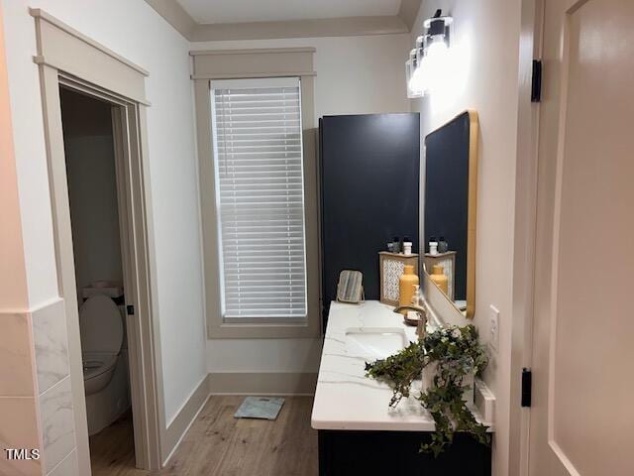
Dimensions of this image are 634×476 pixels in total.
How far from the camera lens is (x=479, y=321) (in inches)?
57.5

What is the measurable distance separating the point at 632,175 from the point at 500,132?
0.59m

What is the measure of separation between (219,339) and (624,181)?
293 cm

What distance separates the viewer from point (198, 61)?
2979mm

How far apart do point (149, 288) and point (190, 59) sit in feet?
5.40

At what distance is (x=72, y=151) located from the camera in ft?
9.83

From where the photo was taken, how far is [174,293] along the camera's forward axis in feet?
8.68

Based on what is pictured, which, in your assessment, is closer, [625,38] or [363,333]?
[625,38]

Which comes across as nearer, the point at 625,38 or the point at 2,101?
the point at 625,38

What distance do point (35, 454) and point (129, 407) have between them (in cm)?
167

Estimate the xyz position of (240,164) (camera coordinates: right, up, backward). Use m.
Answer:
(-0.55, 0.53, -3.10)

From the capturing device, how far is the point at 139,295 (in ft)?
7.49

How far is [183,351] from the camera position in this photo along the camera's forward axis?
280 centimetres

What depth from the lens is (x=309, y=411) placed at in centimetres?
301

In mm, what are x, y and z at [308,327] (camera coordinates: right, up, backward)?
(-62, -663, -3182)

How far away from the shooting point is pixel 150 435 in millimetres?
2379

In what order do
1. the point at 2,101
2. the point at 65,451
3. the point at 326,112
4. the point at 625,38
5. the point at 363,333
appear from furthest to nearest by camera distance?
1. the point at 326,112
2. the point at 363,333
3. the point at 65,451
4. the point at 2,101
5. the point at 625,38

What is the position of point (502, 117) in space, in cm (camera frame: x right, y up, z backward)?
(53, 34, -122)

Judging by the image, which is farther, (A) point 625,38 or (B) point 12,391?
(B) point 12,391

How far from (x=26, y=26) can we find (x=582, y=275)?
179 centimetres

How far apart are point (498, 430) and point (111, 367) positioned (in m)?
2.38

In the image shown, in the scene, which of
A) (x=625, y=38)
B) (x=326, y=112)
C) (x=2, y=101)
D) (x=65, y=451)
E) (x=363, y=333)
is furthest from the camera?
(x=326, y=112)

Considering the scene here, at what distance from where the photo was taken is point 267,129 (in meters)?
3.06
